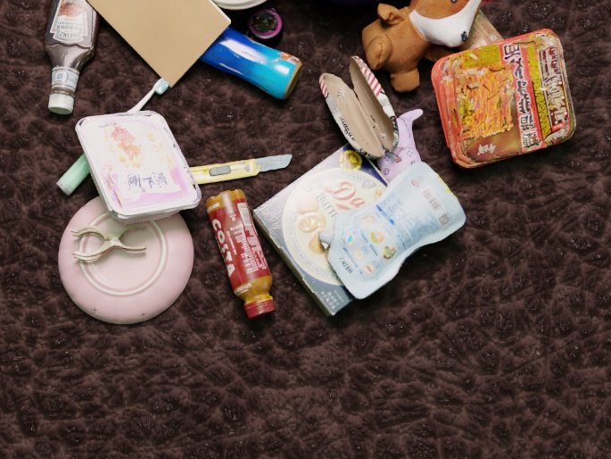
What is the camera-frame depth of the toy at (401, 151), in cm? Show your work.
Edges: (421, 109), (387, 183)
Real size across the line of sight ~ 11.7 cm
Apparent size = sqrt((421 - 387)**2 + (183 - 109)**2) = 81 px
Focal length ~ 820 px
Depth = focal length * real size / apparent size = 820 * 11.7 / 81 = 118.4 cm
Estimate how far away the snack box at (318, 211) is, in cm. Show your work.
Edges: (275, 194), (353, 300)
Real size across the line of sight ~ 18.4 cm
Apparent size = sqrt((353 - 275)**2 + (300 - 194)**2) = 132 px
Depth = focal length * real size / apparent size = 820 * 18.4 / 132 = 114.3 cm
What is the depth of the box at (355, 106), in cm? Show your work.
Edges: (326, 72), (377, 159)
Real size across the line of sight ~ 14.3 cm
Apparent size = sqrt((377 - 326)**2 + (159 - 72)**2) = 101 px
Depth = focal length * real size / apparent size = 820 * 14.3 / 101 = 116.1 cm
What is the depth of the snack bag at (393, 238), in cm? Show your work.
Edges: (334, 271), (447, 185)
Real size across the line of sight ~ 19.1 cm
Apparent size = sqrt((447 - 334)**2 + (271 - 185)**2) = 142 px
Depth = focal length * real size / apparent size = 820 * 19.1 / 142 = 110.3 cm
